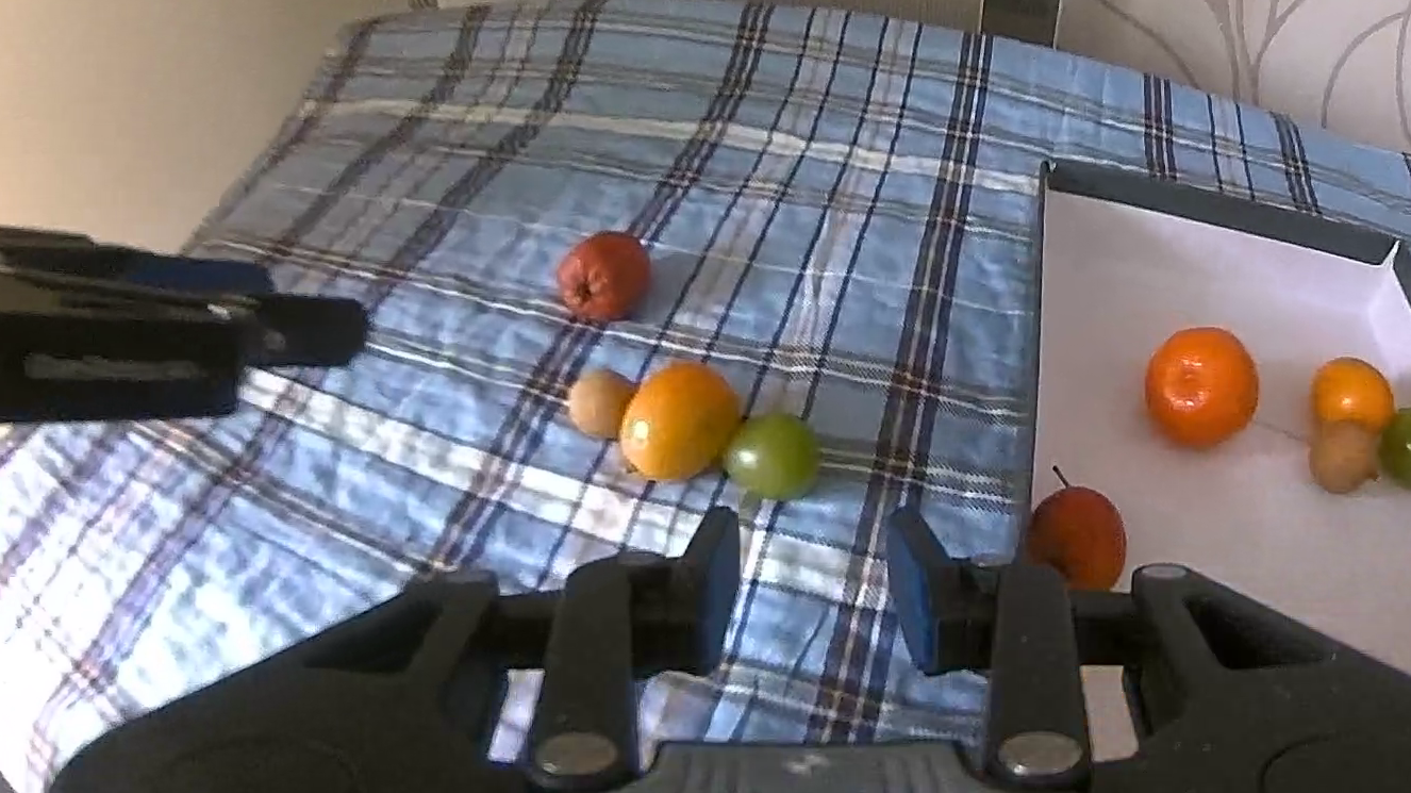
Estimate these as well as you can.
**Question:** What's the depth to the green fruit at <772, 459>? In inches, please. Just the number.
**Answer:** 9.0

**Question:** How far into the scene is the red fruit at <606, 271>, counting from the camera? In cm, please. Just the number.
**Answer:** 28.1

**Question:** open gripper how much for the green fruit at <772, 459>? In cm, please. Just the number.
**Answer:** 2.7

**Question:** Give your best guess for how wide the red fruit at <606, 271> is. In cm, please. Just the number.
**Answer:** 3.5

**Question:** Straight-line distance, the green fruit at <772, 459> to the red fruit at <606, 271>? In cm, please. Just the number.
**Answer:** 10.2

